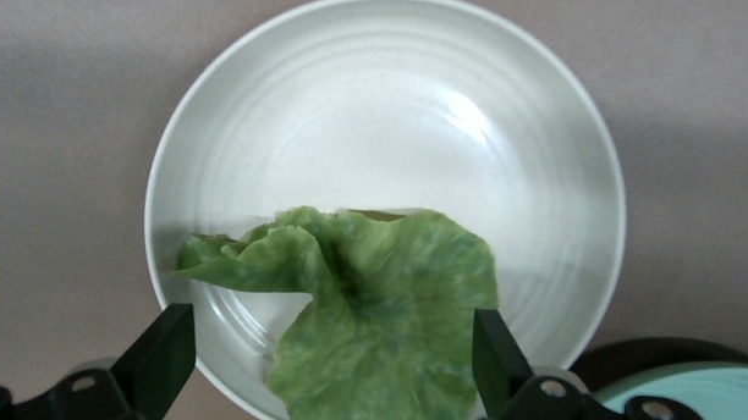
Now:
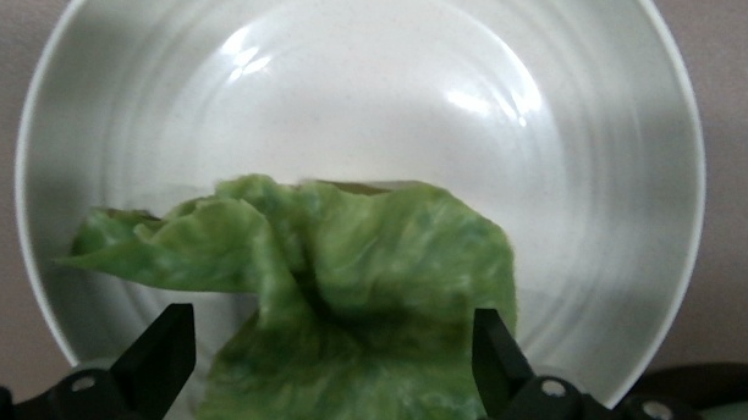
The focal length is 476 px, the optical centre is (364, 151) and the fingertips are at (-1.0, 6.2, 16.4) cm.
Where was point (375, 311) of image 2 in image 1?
[394, 302]
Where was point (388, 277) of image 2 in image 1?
[402, 278]
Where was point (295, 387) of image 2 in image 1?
[337, 360]
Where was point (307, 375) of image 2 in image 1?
[346, 350]
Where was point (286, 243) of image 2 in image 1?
[328, 255]
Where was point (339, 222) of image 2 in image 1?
[367, 240]
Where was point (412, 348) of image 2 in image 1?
[421, 329]
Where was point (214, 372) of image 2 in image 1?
[280, 350]
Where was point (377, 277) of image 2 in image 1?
[394, 278]
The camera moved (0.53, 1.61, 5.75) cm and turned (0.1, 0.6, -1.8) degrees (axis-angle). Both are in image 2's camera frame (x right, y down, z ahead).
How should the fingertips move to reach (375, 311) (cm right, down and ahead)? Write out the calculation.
Match in image 1: (394, 302)
Lens distortion: small
Without the rotation = (394, 302) rotated by (-0.1, -0.6, 1.8) degrees = (384, 304)
Disparity in x = 384 - 375 = 9 px, too small to triangulate
Depth by eye ≈ 15.1 cm
Right of the camera = (x - centre x) × depth / focal length = (375 - 364) × 15.1 / 476 = 0.3 cm
Down from the camera = (y - centre y) × depth / focal length = (311 - 151) × 15.1 / 476 = 5.1 cm
From the fingertips = (right, down, depth) - fingertips = (0.3, 5.1, 15.1) - (-1.0, 6.2, 16.4) = (1.3, -1.1, -1.3) cm
Would the fingertips close on that exact spot? maybe
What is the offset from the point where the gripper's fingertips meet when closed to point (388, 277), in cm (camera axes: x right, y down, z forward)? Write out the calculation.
Match in image 1: (402, 278)
Lens distortion: small
Without the rotation = (402, 278) rotated by (-0.1, -0.6, 1.8) degrees = (393, 280)
Disparity in x = 393 - 388 = 5 px, too small to triangulate
Depth by eye ≈ 14.8 cm
Right of the camera = (x - centre x) × depth / focal length = (388 - 364) × 14.8 / 476 = 0.7 cm
Down from the camera = (y - centre y) × depth / focal length = (277 - 151) × 14.8 / 476 = 3.9 cm
From the fingertips = (right, down, depth) - fingertips = (0.7, 3.9, 14.8) - (-1.0, 6.2, 16.4) = (1.7, -2.3, -1.6) cm
Would the fingertips close on that exact spot? no
